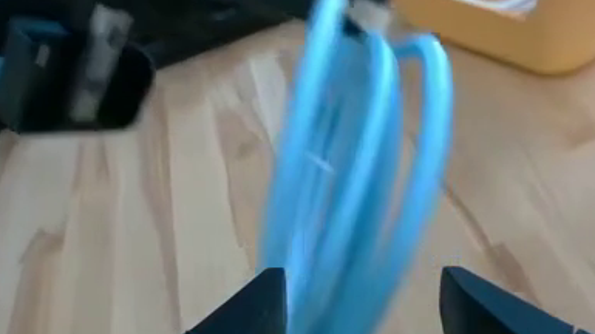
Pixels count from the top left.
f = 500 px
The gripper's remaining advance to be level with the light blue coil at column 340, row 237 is 1.0 cm.
